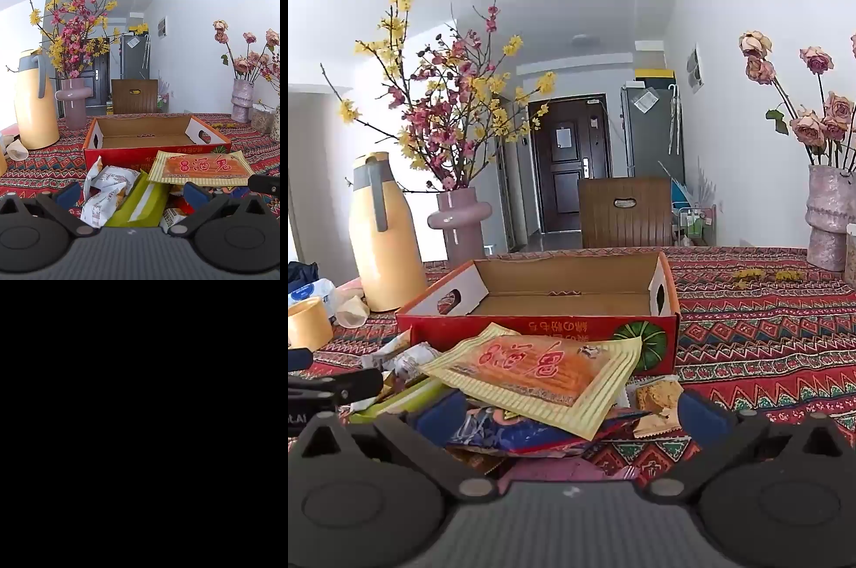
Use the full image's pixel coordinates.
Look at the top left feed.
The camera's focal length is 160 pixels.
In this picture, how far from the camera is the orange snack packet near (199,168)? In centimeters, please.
Somewhere near 23.4 centimeters.
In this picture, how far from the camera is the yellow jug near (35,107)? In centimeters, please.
Somewhere near 38.3 centimeters.
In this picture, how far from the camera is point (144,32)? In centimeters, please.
Somewhere near 274.1 centimeters.
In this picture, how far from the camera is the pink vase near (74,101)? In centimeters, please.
Somewhere near 55.4 centimeters.
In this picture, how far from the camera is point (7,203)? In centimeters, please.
Somewhere near 6.0 centimeters.
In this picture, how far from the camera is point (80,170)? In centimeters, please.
Somewhere near 34.0 centimeters.
